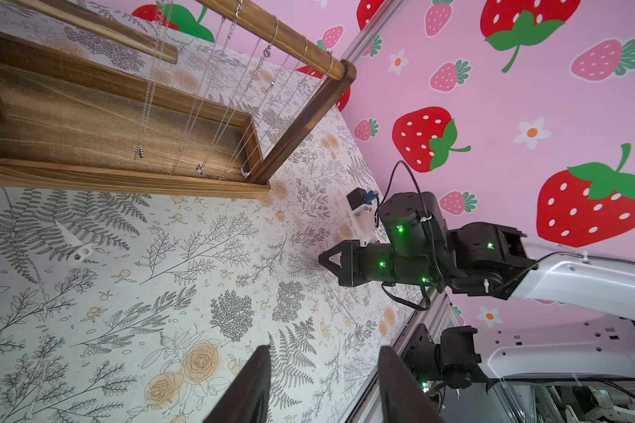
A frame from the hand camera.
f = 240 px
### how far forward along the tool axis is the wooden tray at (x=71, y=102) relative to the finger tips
25.8 cm

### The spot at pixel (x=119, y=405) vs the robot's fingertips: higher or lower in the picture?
lower

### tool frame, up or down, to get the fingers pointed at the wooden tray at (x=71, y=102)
up

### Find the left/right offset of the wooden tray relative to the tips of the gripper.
31.6 cm left

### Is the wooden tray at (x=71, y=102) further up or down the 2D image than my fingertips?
up

